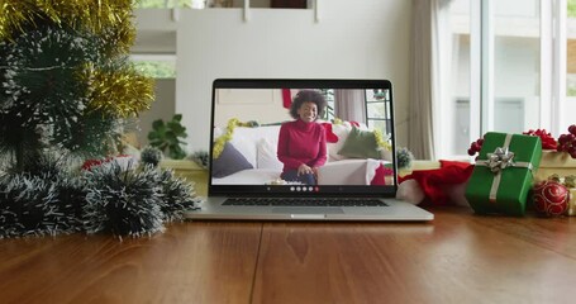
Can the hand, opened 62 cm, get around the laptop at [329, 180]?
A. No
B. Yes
B.
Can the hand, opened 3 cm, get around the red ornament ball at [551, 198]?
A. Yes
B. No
B.
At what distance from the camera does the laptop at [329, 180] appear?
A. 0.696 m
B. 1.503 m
B.
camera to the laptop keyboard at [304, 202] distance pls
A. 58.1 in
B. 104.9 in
A.
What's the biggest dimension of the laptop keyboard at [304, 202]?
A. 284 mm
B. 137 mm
A.
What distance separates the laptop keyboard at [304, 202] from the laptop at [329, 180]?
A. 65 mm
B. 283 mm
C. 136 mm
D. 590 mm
A.
